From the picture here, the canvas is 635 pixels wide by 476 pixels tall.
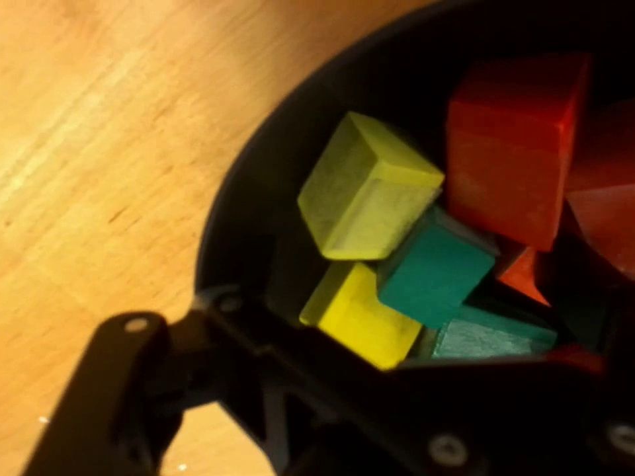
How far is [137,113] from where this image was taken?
6.89 inches

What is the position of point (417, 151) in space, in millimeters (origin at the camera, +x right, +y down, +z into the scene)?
(31, -27, 149)

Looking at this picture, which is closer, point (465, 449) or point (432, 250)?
point (465, 449)

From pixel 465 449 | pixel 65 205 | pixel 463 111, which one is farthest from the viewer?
pixel 65 205

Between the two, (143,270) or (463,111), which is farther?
(143,270)

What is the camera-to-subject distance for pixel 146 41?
0.16m

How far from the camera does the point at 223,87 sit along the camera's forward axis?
0.544 ft

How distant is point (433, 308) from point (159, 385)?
89mm

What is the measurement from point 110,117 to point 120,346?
0.11 meters

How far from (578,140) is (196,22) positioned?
0.12 metres

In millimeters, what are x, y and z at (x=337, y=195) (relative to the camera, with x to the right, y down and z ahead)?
(6, -13, 147)

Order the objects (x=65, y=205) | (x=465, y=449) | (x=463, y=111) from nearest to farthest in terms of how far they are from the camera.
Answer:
(x=465, y=449) → (x=463, y=111) → (x=65, y=205)

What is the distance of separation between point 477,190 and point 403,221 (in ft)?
0.08

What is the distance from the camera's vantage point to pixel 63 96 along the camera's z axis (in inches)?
6.99

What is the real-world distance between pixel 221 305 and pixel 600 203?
0.346ft

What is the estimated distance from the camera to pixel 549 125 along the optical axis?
0.390ft

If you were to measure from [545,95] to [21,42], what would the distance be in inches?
6.66

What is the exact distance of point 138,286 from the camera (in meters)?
0.21

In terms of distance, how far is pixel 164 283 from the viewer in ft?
0.68

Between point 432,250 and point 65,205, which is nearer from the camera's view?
point 432,250

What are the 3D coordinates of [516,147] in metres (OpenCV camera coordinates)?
(0.053, -0.024, 0.126)

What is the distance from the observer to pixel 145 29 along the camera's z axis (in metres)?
0.16

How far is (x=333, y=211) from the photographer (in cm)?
14.7
